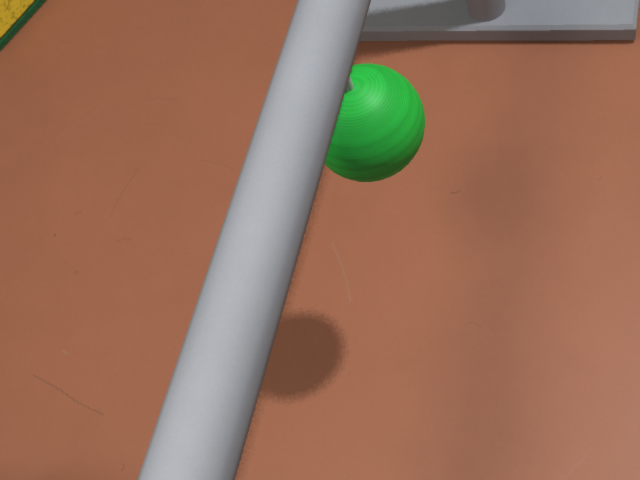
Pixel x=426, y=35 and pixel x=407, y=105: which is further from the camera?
pixel x=426, y=35
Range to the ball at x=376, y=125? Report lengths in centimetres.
approximately 26.8 cm
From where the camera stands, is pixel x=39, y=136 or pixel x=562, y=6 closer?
pixel x=562, y=6
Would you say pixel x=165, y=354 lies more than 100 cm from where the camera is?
no
